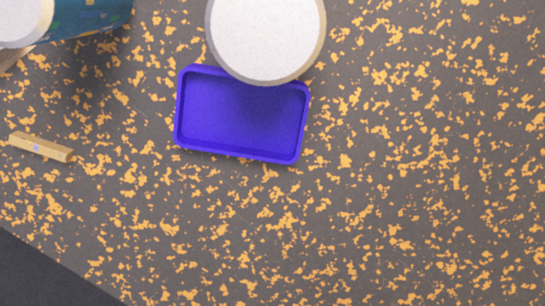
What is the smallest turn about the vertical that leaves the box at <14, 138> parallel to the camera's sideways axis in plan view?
20 deg
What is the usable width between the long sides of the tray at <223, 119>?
6.1 cm
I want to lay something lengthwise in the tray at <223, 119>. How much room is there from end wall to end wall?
9.9 cm
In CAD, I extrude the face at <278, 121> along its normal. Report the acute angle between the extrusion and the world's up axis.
0 deg
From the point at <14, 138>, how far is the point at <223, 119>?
17.8 cm
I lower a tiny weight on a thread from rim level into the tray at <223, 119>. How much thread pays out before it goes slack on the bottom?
1.8 cm
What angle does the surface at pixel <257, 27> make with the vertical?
90 deg
